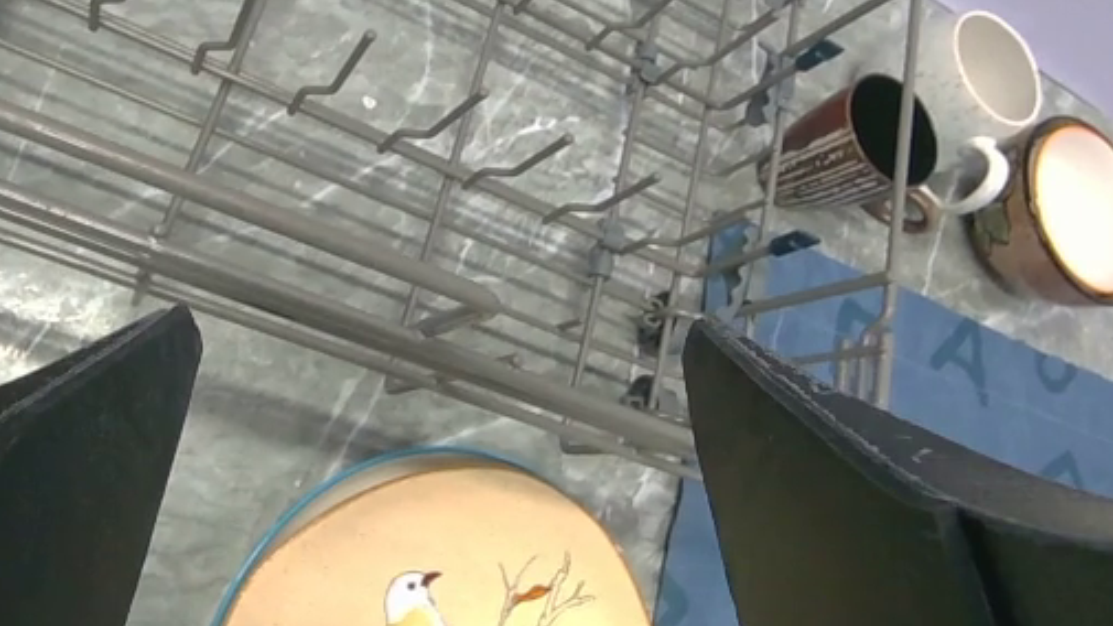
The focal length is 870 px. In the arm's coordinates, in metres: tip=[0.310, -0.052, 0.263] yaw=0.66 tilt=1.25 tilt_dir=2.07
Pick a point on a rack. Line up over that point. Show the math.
Rack: at (457, 179)
Going straight down, the gripper lands at: (203, 442)
Gap right in the image ≈ 0.111 m
Gap up in the image ≈ 0.138 m
Image right, in the arm's axes = (cos(yaw), sin(yaw)) = (cos(0.66), sin(0.66)) = (0.790, 0.613)
Image up, in the arm's axes = (-sin(yaw), cos(yaw)) = (-0.613, 0.790)
Move = gap right × image right + gap up × image up = 0.111 × (0.790, 0.613) + 0.138 × (-0.613, 0.790) = (0.003, 0.177) m
New position = tip + move = (0.310, -0.052) + (0.003, 0.177) = (0.313, 0.125) m
Length of the move = √(0.003² + 0.177²) = 0.177 m
Lined up before moving (within 0.02 m)? 0.177 ≥ 0.02, so no
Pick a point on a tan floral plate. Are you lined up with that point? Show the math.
Tan floral plate: at (441, 605)
Going straight down, the gripper lands at: (203, 442)
Gap right in the image ≈ 0.103 m
Gap up in the image ≈ -0.065 m
Image right, in the arm's axes = (cos(yaw), sin(yaw)) = (cos(0.66), sin(0.66)) = (0.790, 0.613)
Image up, in the arm's axes = (-sin(yaw), cos(yaw)) = (-0.613, 0.790)
Move = gap right × image right + gap up × image up = 0.103 × (0.790, 0.613) + (-0.065) × (-0.613, 0.790) = (0.121, 0.012) m
New position = tip + move = (0.310, -0.052) + (0.121, 0.012) = (0.431, -0.040) m
Length of the move = √(0.121² + 0.012²) = 0.122 m
Lined up (within 0.02 m)? 0.122 ≥ 0.02, so no
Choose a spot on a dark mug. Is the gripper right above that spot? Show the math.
Dark mug: at (838, 148)
Going straight down, the gripper lands at: (203, 442)
Gap right in the image ≈ 0.300 m
Gap up in the image ≈ 0.162 m
Image right, in the arm's axes = (cos(yaw), sin(yaw)) = (cos(0.66), sin(0.66)) = (0.790, 0.613)
Image up, in the arm's axes = (-sin(yaw), cos(yaw)) = (-0.613, 0.790)
Move = gap right × image right + gap up × image up = 0.300 × (0.790, 0.613) + 0.162 × (-0.613, 0.790) = (0.138, 0.312) m
New position = tip + move = (0.310, -0.052) + (0.138, 0.312) = (0.448, 0.260) m
Length of the move = √(0.138² + 0.312²) = 0.341 m
Lined up (within 0.02 m)? 0.341 ≥ 0.02, so no
